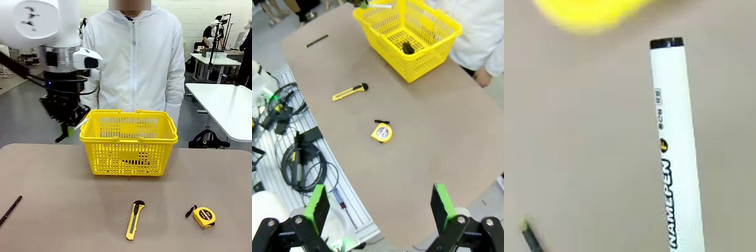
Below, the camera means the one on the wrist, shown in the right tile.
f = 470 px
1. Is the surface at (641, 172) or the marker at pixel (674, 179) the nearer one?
The marker at pixel (674, 179)
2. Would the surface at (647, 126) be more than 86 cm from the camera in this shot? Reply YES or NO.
NO
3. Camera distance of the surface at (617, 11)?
Around 23.1 cm
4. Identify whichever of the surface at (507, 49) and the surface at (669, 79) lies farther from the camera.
The surface at (507, 49)
